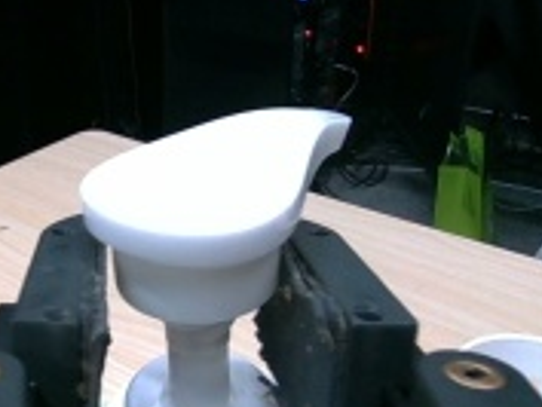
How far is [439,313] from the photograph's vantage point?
48.9 cm

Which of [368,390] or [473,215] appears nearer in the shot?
[368,390]

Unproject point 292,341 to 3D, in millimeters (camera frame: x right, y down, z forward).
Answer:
(2, 19, 92)

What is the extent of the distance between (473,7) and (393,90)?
57.1 cm

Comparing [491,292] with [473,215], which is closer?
[491,292]

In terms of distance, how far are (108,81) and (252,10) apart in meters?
0.394

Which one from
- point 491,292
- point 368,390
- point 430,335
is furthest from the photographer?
point 491,292

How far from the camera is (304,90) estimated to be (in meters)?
2.082

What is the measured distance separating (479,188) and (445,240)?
939 mm

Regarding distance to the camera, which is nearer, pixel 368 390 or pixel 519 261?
pixel 368 390

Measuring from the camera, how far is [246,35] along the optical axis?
1.715 meters

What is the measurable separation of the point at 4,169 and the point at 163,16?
1046 mm

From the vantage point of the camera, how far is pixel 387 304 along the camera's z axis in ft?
0.268

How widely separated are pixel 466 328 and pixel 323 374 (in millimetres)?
417

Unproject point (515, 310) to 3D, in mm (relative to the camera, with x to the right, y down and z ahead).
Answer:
(162, 74, 496)

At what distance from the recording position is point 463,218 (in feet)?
4.917

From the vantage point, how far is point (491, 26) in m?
2.091

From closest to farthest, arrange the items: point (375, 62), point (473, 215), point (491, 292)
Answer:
point (491, 292) < point (473, 215) < point (375, 62)

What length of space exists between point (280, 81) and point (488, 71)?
729mm

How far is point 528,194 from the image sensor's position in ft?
6.739

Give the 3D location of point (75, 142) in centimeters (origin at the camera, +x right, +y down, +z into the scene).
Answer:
(-22.8, -7.2, 75.1)

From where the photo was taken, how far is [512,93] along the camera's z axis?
6.993 feet

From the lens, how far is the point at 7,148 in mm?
1634
